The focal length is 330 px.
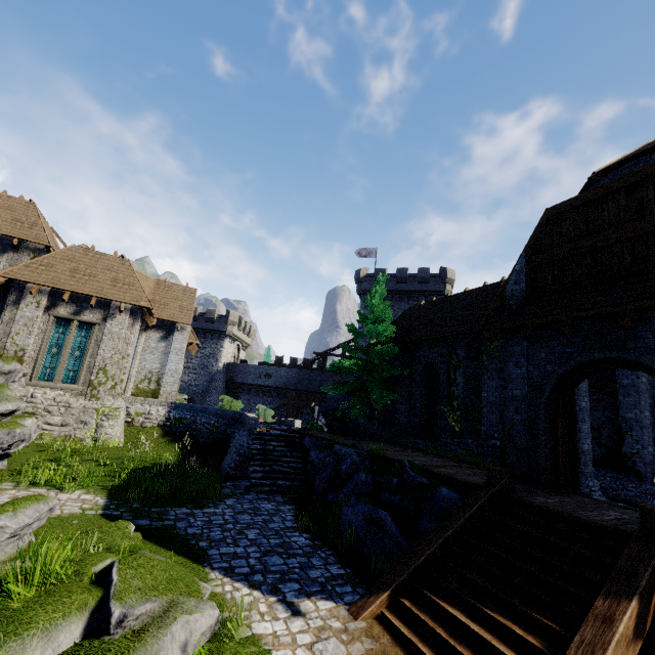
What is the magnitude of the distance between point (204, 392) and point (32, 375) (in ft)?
86.2

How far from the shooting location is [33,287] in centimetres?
1700

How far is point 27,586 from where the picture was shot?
16.4ft

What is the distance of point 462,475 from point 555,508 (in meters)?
3.06

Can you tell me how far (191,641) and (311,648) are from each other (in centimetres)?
182

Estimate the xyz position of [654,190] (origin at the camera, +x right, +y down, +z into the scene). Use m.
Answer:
(8.83, -3.69, 8.84)

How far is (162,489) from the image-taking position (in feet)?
36.5

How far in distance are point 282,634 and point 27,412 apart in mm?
17769

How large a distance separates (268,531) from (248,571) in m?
2.23

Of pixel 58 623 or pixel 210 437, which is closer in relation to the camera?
pixel 58 623

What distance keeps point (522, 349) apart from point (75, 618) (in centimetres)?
1241

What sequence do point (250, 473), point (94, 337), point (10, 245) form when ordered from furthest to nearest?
1. point (10, 245)
2. point (94, 337)
3. point (250, 473)

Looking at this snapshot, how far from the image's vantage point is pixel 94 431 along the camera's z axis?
57.1 feet

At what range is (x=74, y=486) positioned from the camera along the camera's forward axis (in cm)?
1014

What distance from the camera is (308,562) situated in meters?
7.68

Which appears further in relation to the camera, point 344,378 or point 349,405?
point 344,378

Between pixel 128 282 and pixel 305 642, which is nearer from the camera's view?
pixel 305 642

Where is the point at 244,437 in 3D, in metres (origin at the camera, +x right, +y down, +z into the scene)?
(-3.90, 5.14, 15.30)

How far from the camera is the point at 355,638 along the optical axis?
5.43 metres

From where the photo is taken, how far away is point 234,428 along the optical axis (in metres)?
18.0

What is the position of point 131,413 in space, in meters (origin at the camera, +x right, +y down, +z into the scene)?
(-11.56, 5.10, 19.31)

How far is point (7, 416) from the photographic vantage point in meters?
12.0

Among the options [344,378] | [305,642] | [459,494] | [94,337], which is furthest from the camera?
[344,378]
